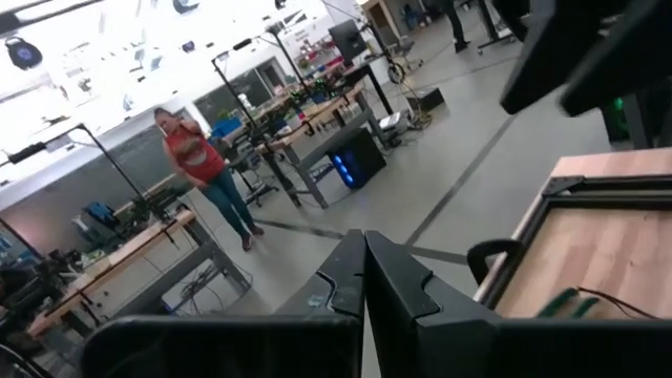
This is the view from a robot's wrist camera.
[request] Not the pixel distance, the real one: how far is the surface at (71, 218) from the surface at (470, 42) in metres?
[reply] 6.31
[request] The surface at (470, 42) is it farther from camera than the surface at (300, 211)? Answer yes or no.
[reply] Yes
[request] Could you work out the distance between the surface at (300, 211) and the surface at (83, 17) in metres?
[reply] 3.47
